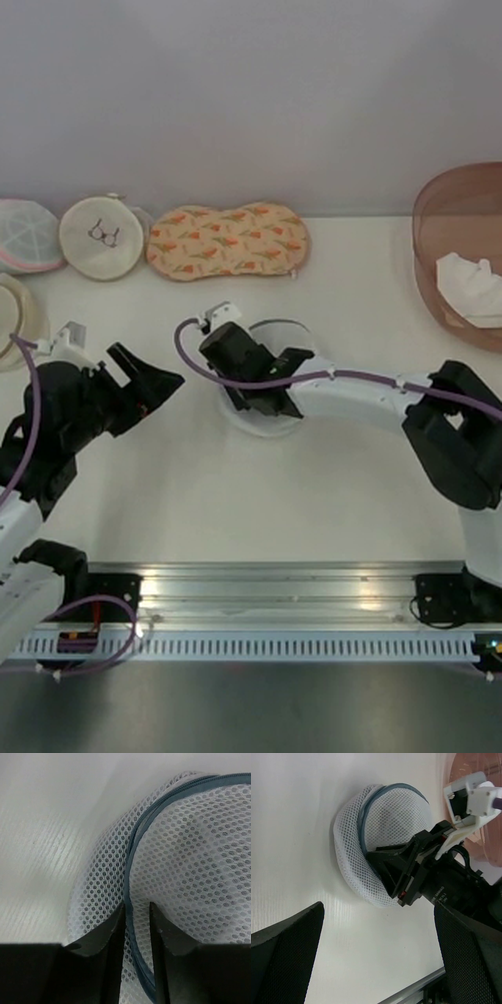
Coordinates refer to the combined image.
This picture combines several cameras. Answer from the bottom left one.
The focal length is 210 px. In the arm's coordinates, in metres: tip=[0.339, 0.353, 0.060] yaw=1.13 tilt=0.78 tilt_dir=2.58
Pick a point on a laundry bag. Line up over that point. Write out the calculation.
Laundry bag: pixel (224, 847)
Where the gripper would land: (136, 907)
Offset right in the image ≈ 0.054 m
Offset up in the image ≈ 0.042 m
Image right, in the arm's axes = (cos(yaw), sin(yaw)) = (cos(1.13), sin(1.13)) = (0.427, 0.904)
Image up, in the arm's axes = (-sin(yaw), cos(yaw)) = (-0.904, 0.427)
Move = offset right * image right + offset up * image up = 0.054 * (0.427, 0.904) + 0.042 * (-0.904, 0.427) = (-0.015, 0.067) m
Goal = tip + move = (0.339, 0.353) + (-0.015, 0.067) = (0.324, 0.420) m
Distance to move = sqrt((-0.015)^2 + 0.067^2) = 0.069 m
Lined up before moving (within 0.02 m)? 0.069 >= 0.02, so no
